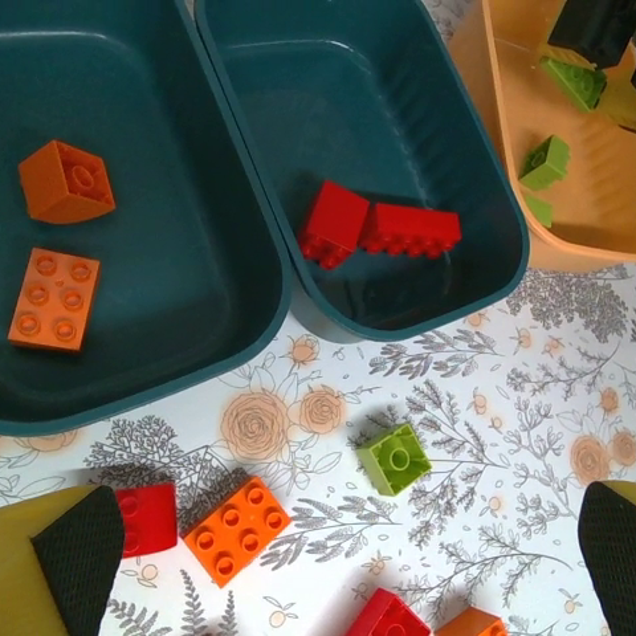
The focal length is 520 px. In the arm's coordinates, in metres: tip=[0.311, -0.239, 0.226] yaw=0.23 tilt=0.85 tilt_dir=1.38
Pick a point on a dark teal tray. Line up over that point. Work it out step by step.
Dark teal tray: at (113, 78)
Spot straight below the gripper: (186, 493)
Gap right in the picture ≈ -0.064 m
Gap up in the picture ≈ 0.242 m
Picture right, in the arm's axes = (cos(yaw), sin(yaw)) = (cos(0.23), sin(0.23)) = (0.974, 0.228)
Picture up, in the arm's axes = (-sin(yaw), cos(yaw)) = (-0.228, 0.974)
Move = gap right × picture right + gap up × picture up = -0.064 × (0.974, 0.228) + 0.242 × (-0.228, 0.974) = (-0.118, 0.221) m
Target = tip + move = (0.311, -0.239) + (-0.118, 0.221) = (0.193, -0.018) m
Distance to move = √((-0.118)² + 0.221²) = 0.251 m
Lined up to begin with (within 0.02 m)? 0.251 ≥ 0.02, so no
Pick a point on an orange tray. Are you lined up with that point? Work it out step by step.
Orange tray: at (614, 212)
Spot straight below the gripper: (186, 493)
Gap right in the picture ≈ 0.339 m
Gap up in the picture ≈ 0.224 m
Picture right, in the arm's axes = (cos(yaw), sin(yaw)) = (cos(0.23), sin(0.23)) = (0.974, 0.228)
Picture up, in the arm's axes = (-sin(yaw), cos(yaw)) = (-0.228, 0.974)
Move = gap right × picture right + gap up × picture up = 0.339 × (0.974, 0.228) + 0.224 × (-0.228, 0.974) = (0.279, 0.295) m
Target = tip + move = (0.311, -0.239) + (0.279, 0.295) = (0.590, 0.056) m
Distance to move = √(0.279² + 0.295²) = 0.406 m
Lined up (within 0.02 m)? 0.406 ≥ 0.02, so no
